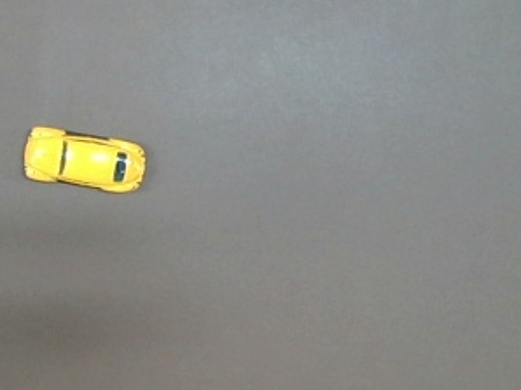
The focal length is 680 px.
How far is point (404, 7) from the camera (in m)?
0.595
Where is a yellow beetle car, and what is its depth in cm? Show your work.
Pixel: (107, 163)
Opposite edges: (25, 151), (144, 169)
Size in the image = sqrt((144 - 25)**2 + (169 - 151)**2) = 120 px
Actual size ~ 10.5 cm
Depth = focal length * actual size / size in the image = 680 * 10.5 / 120 = 59.5 cm
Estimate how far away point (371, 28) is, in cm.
59.7
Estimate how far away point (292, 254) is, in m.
0.617
